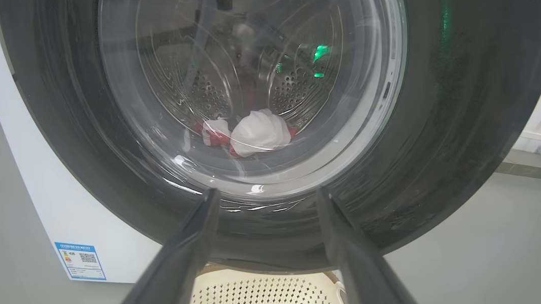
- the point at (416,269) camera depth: 63 cm.
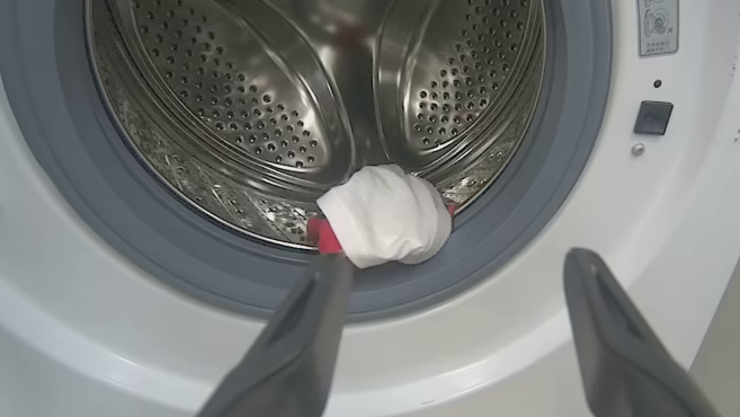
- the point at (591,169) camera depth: 34 cm.
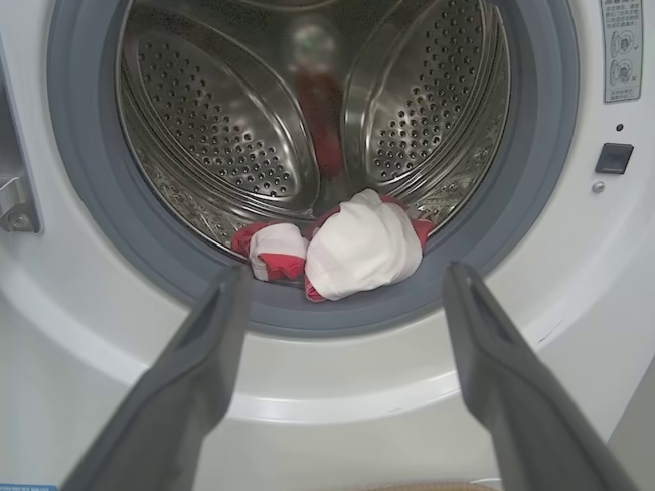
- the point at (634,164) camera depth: 32 cm.
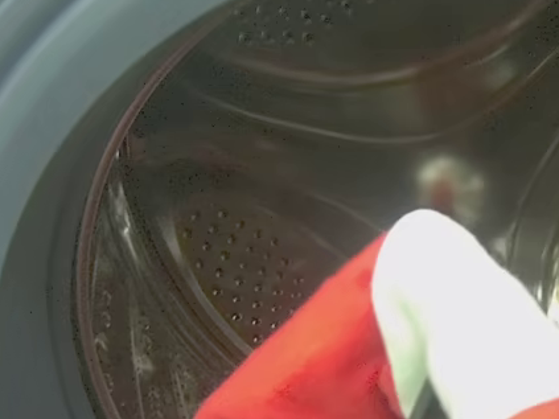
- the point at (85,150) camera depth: 18 cm.
